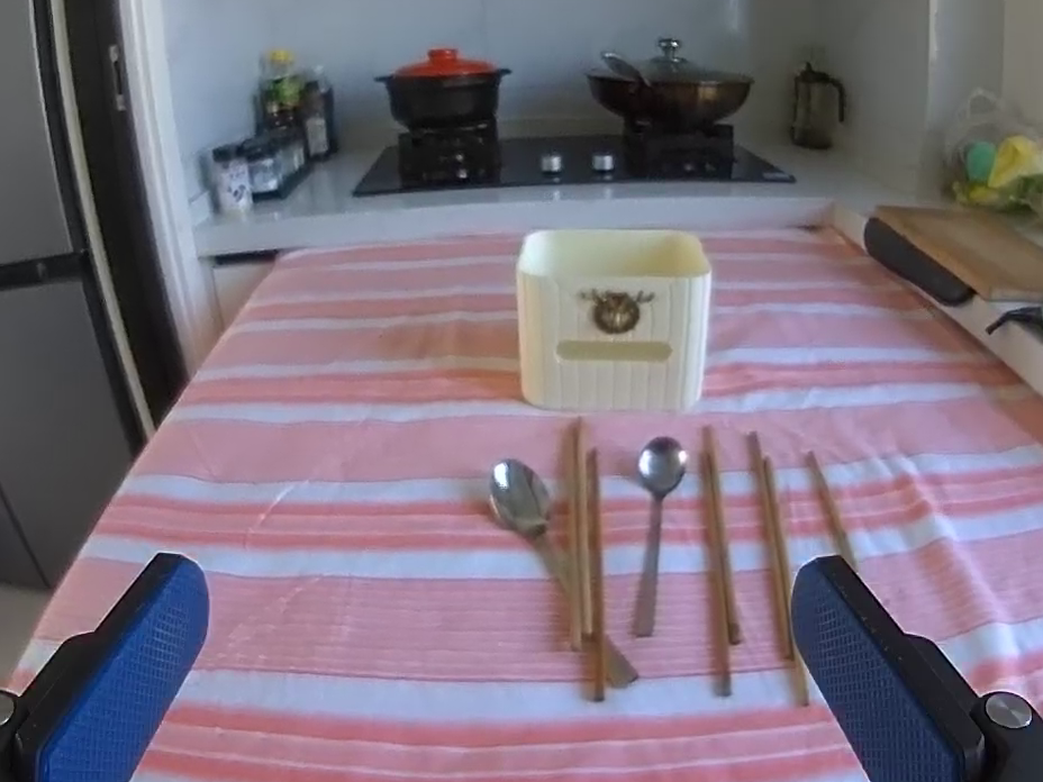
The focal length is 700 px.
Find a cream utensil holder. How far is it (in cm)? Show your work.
Location: (613, 311)
Edge pixels: (518, 320), (707, 320)
Span in the image = 707 - 518 = 189 px
Actual span ~ 15.7 cm
Distance from the camera = focal length * actual span / span in the image = 700 * 15.7 / 189 = 58.1 cm
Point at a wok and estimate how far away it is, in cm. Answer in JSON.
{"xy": [681, 93], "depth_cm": 110.3}
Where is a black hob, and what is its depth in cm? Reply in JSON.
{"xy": [425, 158], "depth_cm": 120.6}
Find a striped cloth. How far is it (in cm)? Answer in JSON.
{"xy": [381, 767], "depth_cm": 30.5}
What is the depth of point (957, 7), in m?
0.91
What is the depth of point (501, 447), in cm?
56.0
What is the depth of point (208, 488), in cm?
52.2
